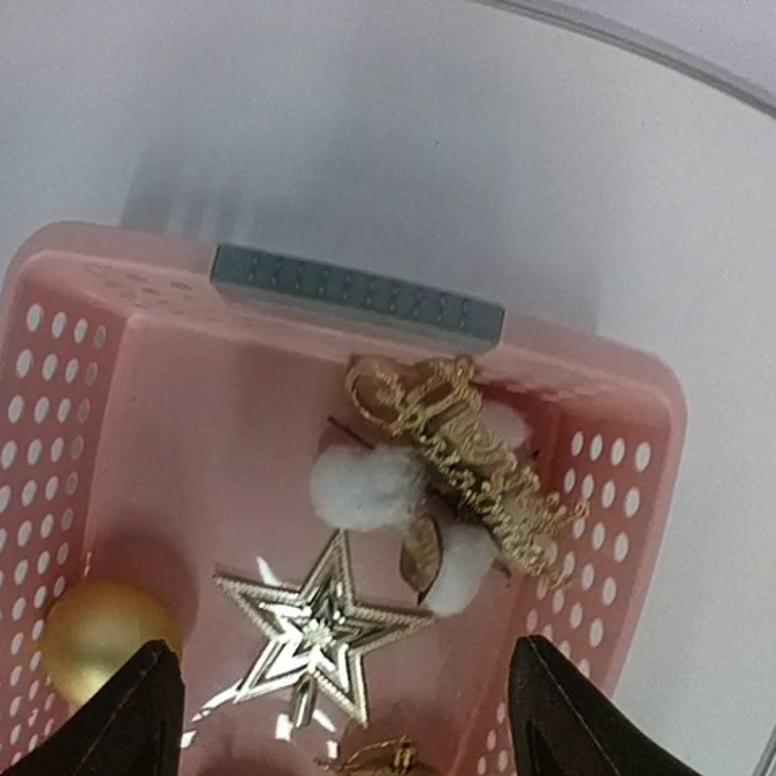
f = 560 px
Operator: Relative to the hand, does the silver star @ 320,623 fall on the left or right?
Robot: It's left for the silver star @ 320,623.
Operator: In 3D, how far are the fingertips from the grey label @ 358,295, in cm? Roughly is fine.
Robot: The grey label @ 358,295 is 9 centimetres away.
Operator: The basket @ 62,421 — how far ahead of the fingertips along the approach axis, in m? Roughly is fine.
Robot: Something like 0.10 metres.
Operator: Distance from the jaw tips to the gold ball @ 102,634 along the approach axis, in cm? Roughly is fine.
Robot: Something like 6 centimetres.
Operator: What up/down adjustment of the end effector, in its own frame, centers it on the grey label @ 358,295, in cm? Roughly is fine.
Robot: The gripper's vertical error to the grey label @ 358,295, expressed in its own frame, is 5 centimetres up.
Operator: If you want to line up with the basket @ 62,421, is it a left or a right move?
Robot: Left.
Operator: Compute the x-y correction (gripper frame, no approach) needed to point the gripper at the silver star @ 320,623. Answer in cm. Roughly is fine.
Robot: The in-plane displacement from the gripper axis to the silver star @ 320,623 amounts to 1 centimetre to the left and 10 centimetres down.
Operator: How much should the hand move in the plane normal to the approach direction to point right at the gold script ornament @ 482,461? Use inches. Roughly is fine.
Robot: You'd move 2 inches to the right and 1 inch down.
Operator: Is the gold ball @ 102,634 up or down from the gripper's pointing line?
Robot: For pointing at the gold ball @ 102,634, the required vertical shift in gripper coordinates is down.
